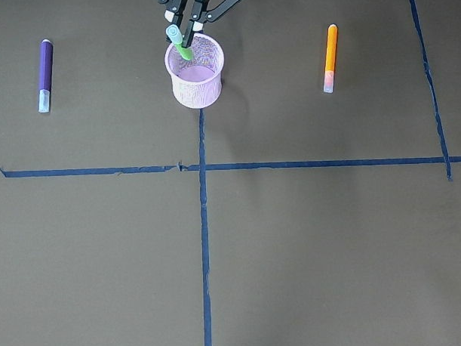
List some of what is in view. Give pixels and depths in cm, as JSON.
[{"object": "orange highlighter pen", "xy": [330, 65], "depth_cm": 91.6}, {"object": "purple highlighter pen", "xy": [46, 46], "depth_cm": 90.2}]
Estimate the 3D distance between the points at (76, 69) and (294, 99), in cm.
37.7
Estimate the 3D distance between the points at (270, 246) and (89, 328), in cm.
28.2
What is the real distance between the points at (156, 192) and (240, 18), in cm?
35.1
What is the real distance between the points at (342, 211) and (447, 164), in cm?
19.6
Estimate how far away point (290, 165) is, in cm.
84.1
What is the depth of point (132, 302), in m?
0.750
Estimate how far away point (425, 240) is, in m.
0.805
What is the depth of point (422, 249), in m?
0.795
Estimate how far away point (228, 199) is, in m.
0.815
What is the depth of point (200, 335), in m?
0.731
